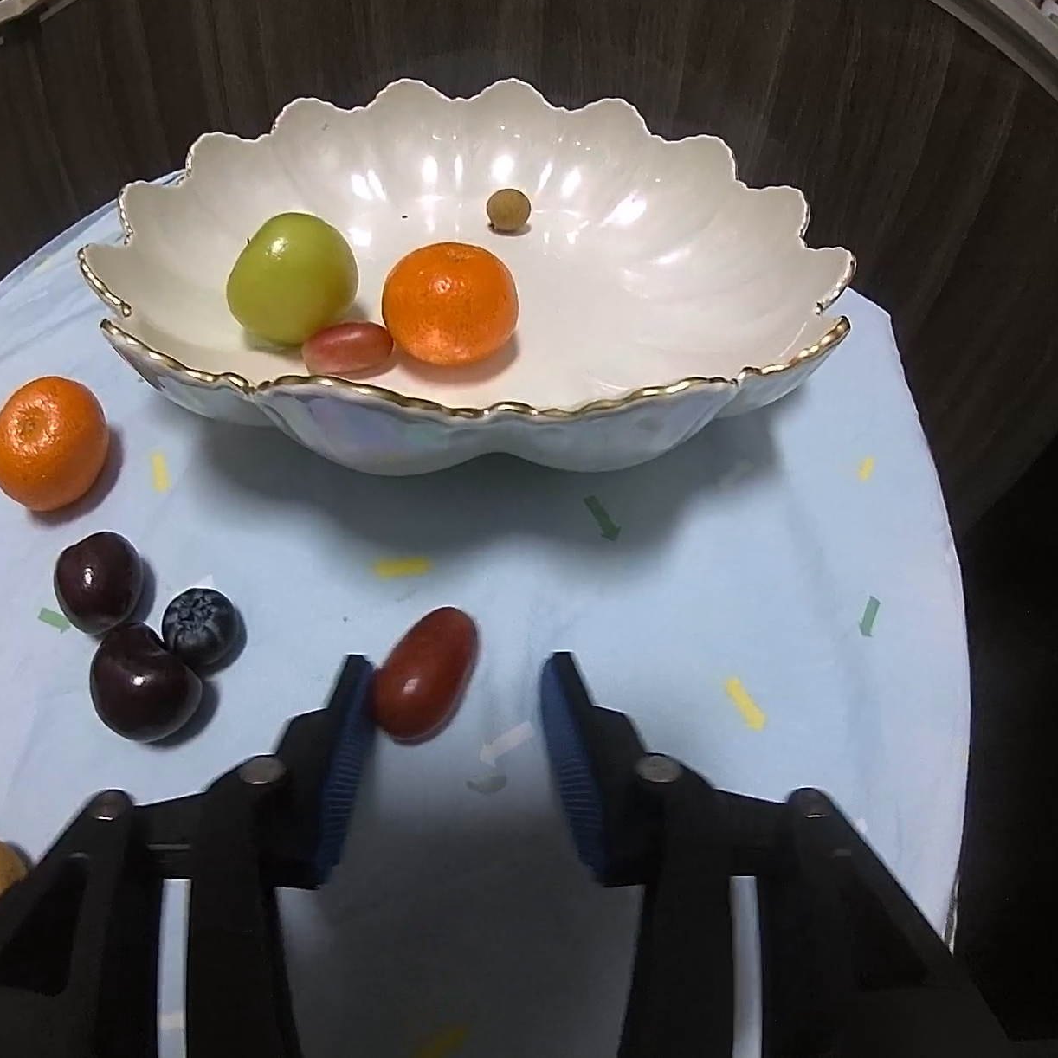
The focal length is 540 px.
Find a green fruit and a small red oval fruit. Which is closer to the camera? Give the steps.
Green fruit: pixel (293, 281), depth: about 15.5 cm
Small red oval fruit: pixel (417, 684), depth: about 11.2 cm
Compare the depths: 11.2 < 15.5
Answer: small red oval fruit
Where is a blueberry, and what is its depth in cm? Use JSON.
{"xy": [201, 626], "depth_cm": 12.0}
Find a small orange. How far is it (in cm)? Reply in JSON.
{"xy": [447, 298], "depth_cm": 15.3}
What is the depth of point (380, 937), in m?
0.09
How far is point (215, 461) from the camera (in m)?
0.16
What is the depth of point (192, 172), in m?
0.18
